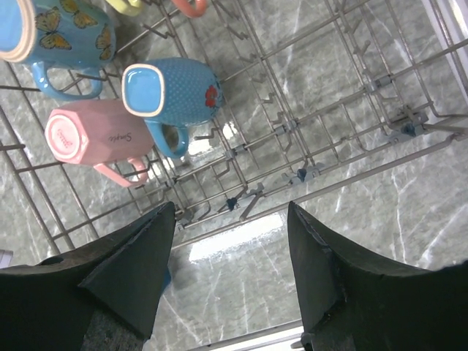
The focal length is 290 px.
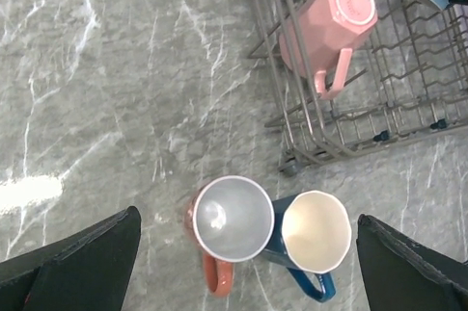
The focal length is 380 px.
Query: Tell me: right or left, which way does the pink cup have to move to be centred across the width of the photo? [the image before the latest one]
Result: Right
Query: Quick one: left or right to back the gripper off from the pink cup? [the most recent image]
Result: Left
